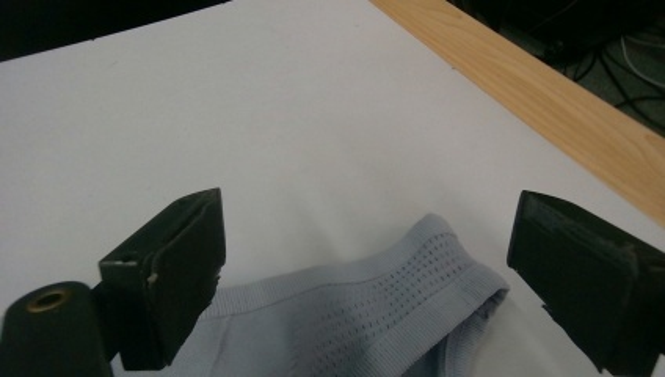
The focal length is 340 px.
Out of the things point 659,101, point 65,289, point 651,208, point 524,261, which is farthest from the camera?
point 659,101

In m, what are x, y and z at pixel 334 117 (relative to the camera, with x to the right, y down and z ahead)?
(0.002, -0.051, 0.245)

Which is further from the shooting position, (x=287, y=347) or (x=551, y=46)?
(x=551, y=46)

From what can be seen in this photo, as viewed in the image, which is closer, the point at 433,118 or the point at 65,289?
the point at 65,289

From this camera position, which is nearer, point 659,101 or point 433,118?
point 433,118

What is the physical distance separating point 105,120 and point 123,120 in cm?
1.3

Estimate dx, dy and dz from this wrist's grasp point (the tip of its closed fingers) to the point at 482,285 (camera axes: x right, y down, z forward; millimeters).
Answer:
(53, 33, 26)

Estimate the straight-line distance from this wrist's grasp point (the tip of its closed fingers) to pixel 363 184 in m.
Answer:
0.098

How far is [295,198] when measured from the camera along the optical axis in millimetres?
204

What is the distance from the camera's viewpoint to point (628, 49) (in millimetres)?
1380

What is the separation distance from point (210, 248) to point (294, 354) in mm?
90

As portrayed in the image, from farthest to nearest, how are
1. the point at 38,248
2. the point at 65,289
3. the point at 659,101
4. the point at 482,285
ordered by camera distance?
the point at 659,101 > the point at 38,248 > the point at 482,285 > the point at 65,289

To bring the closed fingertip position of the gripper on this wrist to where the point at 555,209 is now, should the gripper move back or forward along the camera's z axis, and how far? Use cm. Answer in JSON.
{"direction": "back", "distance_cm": 3.5}

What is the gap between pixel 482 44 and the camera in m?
0.323

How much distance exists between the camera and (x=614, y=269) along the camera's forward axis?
0.207 feet

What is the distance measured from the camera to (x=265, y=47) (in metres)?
0.295

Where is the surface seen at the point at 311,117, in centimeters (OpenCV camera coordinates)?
(-1.5, -5.1, 24.5)

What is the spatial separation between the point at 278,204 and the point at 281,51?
6.15 inches

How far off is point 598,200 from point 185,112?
27.6 cm

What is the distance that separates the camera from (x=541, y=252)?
0.081m

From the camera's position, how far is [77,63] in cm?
28.5

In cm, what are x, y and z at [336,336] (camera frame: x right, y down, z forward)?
(0.2, 6.5, 14.9)

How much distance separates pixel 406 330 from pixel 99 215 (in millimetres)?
183

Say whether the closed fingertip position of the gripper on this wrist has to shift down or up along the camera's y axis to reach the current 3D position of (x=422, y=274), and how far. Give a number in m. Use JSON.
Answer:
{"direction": "down", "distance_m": 0.031}

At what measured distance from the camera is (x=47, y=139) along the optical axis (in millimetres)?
236

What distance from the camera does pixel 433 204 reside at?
200mm
